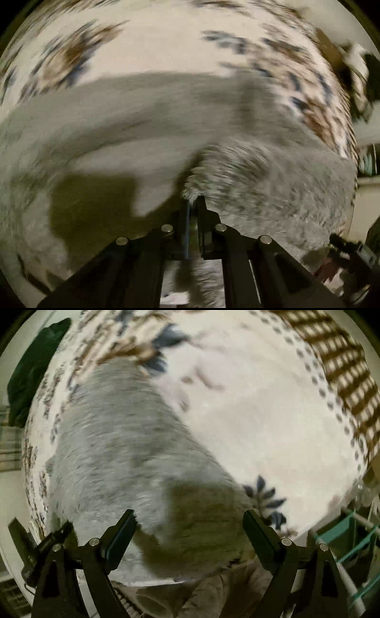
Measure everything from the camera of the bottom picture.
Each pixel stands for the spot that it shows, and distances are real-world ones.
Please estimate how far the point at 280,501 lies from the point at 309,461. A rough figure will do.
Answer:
6 centimetres
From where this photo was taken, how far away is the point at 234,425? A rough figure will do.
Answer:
16 centimetres
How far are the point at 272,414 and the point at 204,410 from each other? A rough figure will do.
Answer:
8 centimetres
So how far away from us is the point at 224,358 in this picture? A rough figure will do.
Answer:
15 centimetres
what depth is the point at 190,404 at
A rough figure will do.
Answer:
17 centimetres
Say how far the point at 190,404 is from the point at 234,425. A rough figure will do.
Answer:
6 centimetres
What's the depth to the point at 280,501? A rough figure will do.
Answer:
16 centimetres
